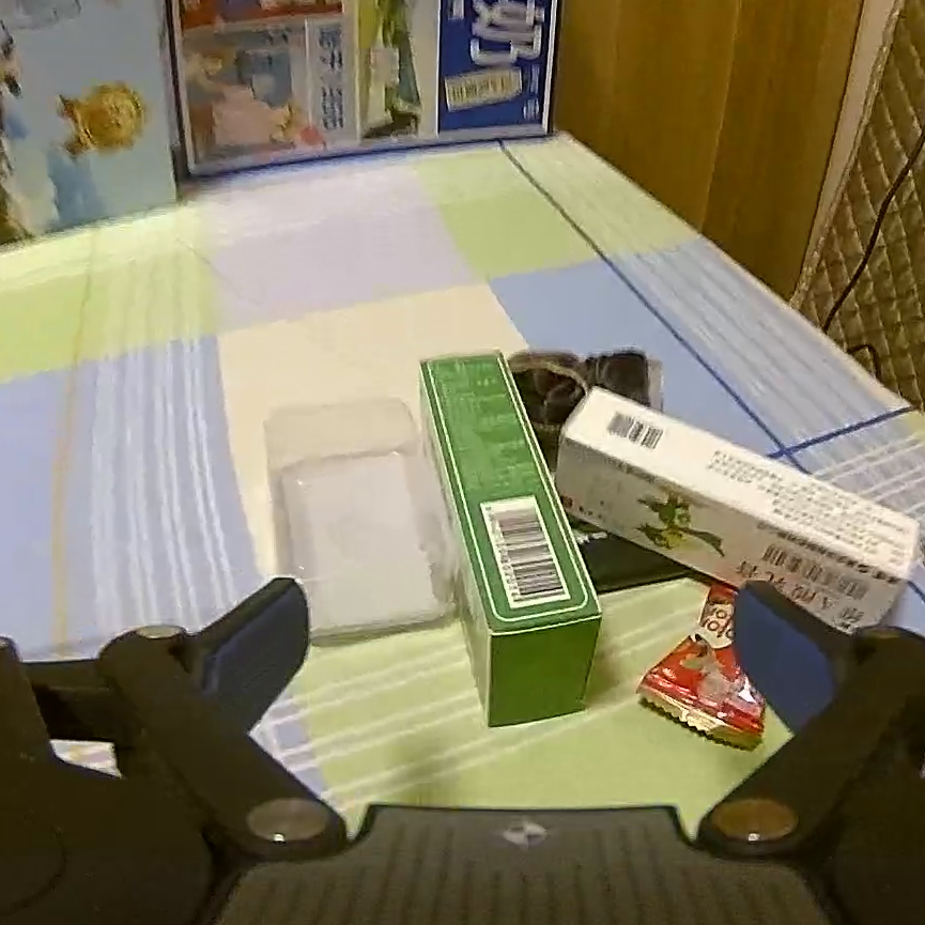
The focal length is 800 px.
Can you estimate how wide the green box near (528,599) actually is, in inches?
roughly 1.3 inches
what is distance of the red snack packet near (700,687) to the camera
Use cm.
roughly 23.1 centimetres
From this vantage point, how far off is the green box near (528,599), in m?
roughly 0.204 metres
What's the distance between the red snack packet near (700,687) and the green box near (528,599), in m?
roughly 0.070 metres
